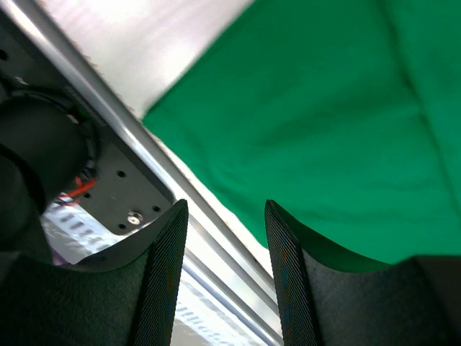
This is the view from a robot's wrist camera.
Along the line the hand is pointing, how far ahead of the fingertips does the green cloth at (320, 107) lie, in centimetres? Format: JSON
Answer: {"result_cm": 6.9}
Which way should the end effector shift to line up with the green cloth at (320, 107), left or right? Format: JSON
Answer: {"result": "right"}
